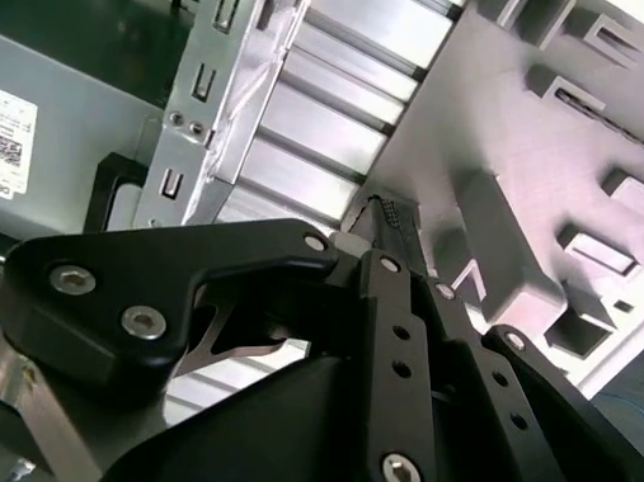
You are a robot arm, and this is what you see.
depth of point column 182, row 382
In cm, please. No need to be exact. 46 cm
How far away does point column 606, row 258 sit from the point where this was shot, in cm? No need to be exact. 35 cm
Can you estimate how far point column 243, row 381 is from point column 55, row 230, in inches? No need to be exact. 11 in
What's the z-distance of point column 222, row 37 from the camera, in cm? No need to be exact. 15 cm
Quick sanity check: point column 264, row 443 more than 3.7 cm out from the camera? yes
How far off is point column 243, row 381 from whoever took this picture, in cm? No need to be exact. 45 cm
